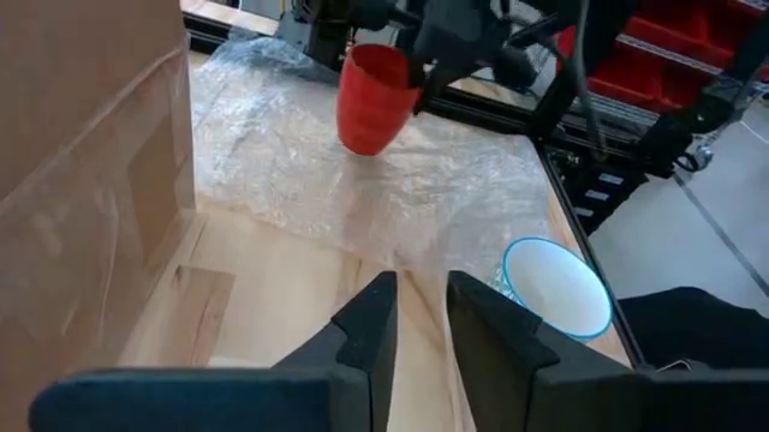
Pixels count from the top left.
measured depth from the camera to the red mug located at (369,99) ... 38.3 cm
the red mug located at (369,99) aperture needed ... 7.9 cm
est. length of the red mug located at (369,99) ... 11.6 cm
